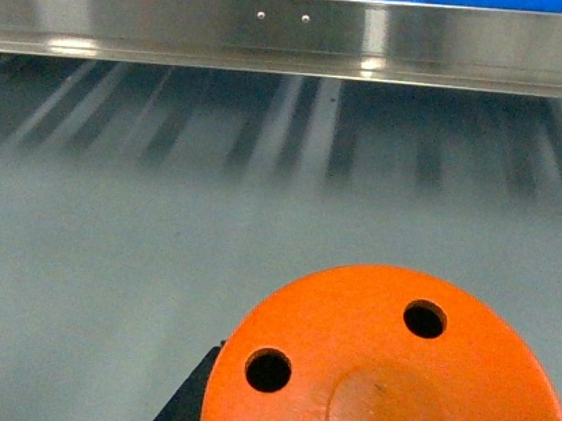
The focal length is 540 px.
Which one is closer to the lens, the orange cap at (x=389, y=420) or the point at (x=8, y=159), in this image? orange cap at (x=389, y=420)
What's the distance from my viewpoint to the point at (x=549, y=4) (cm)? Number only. 68.6
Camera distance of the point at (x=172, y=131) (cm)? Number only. 112.3
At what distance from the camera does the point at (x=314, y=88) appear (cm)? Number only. 125.6
